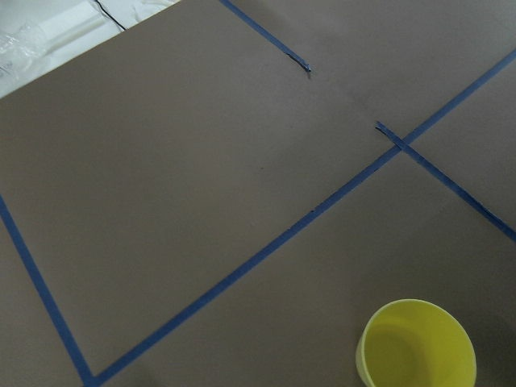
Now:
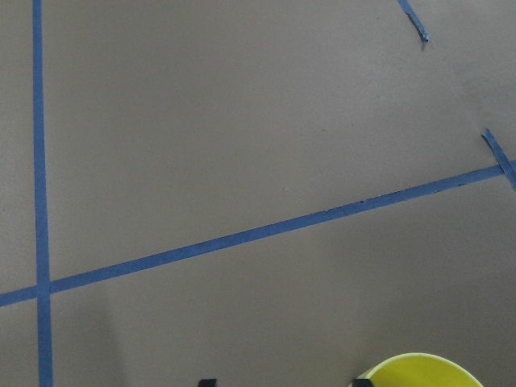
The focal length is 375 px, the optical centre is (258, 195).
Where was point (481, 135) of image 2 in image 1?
[375, 127]
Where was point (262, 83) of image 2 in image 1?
[199, 148]
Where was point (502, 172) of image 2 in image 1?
[400, 149]
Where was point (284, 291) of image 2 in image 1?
[283, 302]
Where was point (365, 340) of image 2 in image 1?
[356, 312]
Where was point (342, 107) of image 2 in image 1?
[268, 144]
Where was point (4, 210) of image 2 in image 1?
[27, 336]
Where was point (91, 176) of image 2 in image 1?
[91, 277]
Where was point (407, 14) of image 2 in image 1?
[287, 54]
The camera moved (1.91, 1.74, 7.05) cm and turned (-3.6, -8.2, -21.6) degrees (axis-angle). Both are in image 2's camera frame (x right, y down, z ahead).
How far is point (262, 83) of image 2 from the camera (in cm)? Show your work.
In image 1: (199, 148)
Lens distortion: small
Corrected for the turn = (199, 148) rotated by (3.6, 8.2, 21.6) degrees = (277, 116)
Disparity in y = 116 - 83 = 33 px
Pixels from centre = 116 - 195 = -79 px
Depth = (focal length * move down - pixels from centre * move ahead) / disparity = (375 * 1.74 - (-79) * 7.05) / 33 = (652.5 - (-556.95)) / 33 = 1209.45 / 33 = 36.6 cm
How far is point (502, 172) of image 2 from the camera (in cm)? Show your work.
In image 1: (400, 149)
Lens distortion: small
Corrected for the turn = (400, 149) rotated by (3.6, 8.2, 21.6) degrees = (477, 192)
Disparity in x = 477 - 502 = -25 px
Pixels from centre = 477 - 258 = 219 px
Depth = (focal length * move right - pixels from centre * move ahead) / disparity = (375 * 1.91 - 219 * 7.05) / (-25) = (716.25 - 1543.95) / (-25) = -827.7 / (-25) = 33.1 cm
